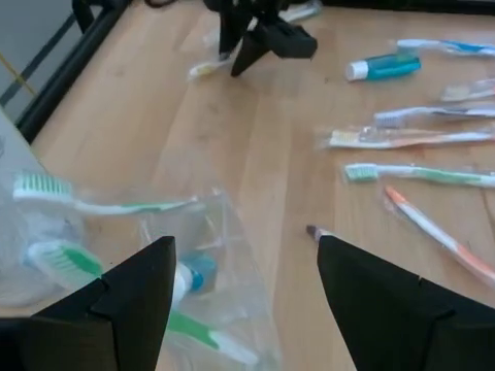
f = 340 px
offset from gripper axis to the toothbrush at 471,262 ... Right 8.2 inches, then down 3.9 inches
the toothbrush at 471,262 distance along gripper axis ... 5.8 inches
